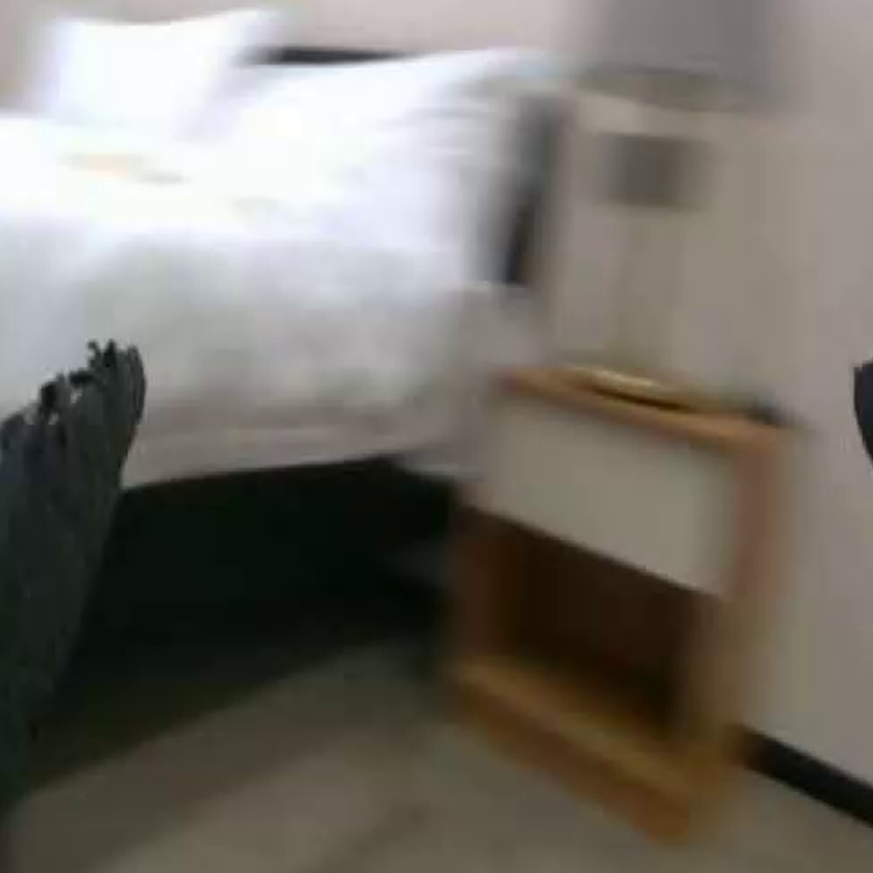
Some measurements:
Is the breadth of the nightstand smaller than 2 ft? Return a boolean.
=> True
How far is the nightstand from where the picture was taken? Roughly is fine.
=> 4 ft.
